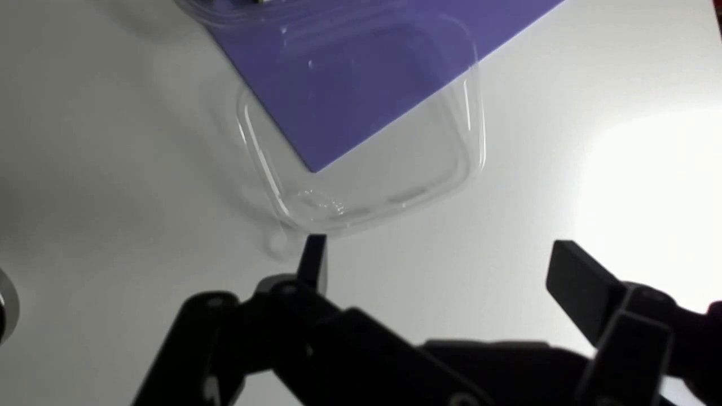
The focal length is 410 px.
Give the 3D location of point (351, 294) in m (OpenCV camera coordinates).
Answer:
(-0.011, 0.078, 0.361)

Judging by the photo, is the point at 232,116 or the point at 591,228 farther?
the point at 591,228

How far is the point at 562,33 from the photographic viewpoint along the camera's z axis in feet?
1.084

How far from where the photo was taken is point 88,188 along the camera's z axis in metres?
0.296

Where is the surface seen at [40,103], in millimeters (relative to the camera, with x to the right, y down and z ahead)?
(-215, -68, 276)

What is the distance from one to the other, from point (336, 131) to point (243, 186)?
0.272 ft

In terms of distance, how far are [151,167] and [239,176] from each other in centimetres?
6.2

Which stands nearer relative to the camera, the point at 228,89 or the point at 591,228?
the point at 228,89

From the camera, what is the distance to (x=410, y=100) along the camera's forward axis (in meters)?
0.321

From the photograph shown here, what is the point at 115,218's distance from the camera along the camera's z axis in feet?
1.003

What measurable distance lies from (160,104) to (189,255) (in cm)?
11.6

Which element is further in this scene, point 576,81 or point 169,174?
point 576,81

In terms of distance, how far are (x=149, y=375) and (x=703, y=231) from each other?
505mm

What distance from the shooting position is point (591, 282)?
131mm

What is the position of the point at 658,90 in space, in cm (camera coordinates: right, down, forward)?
(25.7, -10.1, 36.1)

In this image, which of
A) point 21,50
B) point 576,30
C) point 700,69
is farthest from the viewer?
point 700,69

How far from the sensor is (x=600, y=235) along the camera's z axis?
0.393m

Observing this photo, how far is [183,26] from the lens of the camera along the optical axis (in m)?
0.277

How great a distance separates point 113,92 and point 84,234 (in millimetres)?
107

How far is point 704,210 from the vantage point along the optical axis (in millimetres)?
407

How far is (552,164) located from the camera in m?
0.362

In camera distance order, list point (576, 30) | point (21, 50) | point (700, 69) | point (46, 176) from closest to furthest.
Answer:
point (21, 50), point (46, 176), point (576, 30), point (700, 69)

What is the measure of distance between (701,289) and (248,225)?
465 mm
